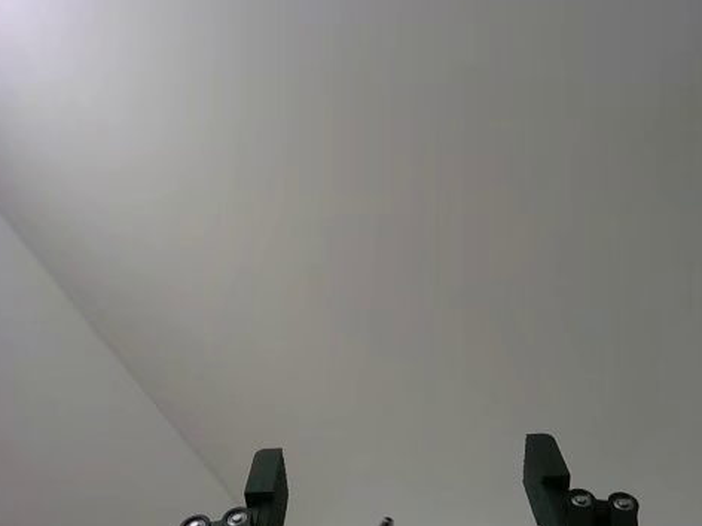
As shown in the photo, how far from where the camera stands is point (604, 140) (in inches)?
10.57

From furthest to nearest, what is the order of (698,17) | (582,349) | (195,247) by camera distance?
(195,247)
(582,349)
(698,17)

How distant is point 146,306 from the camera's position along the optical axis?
0.742 metres

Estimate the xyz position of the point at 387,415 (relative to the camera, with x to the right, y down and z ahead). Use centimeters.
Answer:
(3.4, 14.0, 53.2)

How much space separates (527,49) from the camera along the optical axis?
0.268 m

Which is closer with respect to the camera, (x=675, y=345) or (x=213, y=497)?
(x=675, y=345)

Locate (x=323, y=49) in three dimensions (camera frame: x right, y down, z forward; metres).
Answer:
(-0.015, -0.123, 0.345)

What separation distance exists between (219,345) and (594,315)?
45.1 centimetres

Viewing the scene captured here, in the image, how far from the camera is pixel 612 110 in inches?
10.16

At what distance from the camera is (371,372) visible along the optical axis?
509 millimetres

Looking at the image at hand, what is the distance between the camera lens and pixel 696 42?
0.223 meters

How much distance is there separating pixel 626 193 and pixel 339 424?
0.407 meters

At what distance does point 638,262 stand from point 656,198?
1.54 inches

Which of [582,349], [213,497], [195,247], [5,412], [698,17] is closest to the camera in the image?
[698,17]

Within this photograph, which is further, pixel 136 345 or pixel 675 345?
pixel 136 345

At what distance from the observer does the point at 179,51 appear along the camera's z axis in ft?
1.410

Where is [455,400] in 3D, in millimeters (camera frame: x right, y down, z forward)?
(83, 109, 455)

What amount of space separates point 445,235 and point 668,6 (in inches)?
6.99

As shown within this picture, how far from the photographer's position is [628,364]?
0.331 m

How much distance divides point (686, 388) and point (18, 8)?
0.607 metres

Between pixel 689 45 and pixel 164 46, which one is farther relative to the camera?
pixel 164 46

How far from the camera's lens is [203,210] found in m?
0.533

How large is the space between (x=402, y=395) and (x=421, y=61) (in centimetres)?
29.1
